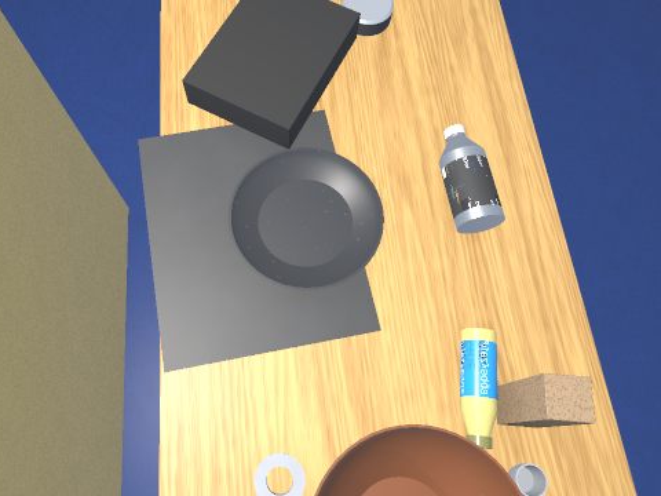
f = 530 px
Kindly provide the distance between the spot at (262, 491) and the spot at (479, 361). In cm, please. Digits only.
30.6
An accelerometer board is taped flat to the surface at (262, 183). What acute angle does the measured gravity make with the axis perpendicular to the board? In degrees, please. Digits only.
27
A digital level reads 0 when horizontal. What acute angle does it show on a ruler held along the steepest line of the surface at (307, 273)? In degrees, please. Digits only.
26
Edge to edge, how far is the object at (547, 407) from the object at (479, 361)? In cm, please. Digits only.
0.7
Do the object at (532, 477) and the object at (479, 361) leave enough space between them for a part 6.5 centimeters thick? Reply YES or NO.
NO
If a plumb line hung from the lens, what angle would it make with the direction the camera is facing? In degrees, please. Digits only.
21
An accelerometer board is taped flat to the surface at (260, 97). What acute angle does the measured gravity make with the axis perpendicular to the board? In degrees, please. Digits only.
0
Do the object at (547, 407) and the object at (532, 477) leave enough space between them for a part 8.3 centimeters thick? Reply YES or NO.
NO
